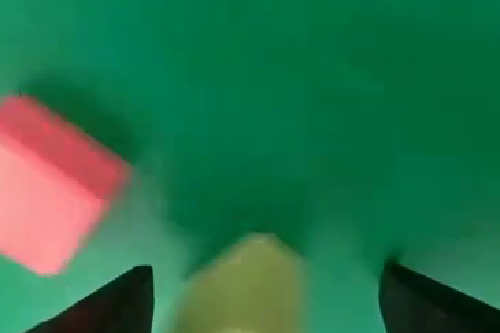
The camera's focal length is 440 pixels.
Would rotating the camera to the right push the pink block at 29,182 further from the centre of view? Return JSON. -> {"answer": "yes"}
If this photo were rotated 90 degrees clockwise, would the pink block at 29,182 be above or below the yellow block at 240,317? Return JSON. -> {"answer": "above"}
